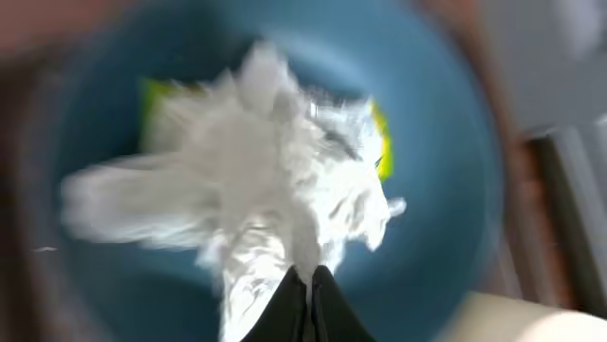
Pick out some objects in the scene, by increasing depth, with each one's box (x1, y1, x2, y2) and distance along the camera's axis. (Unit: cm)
- blue bin: [20, 0, 504, 342], 17.6 cm
- yellow snack wrapper: [372, 101, 393, 181], 17.9 cm

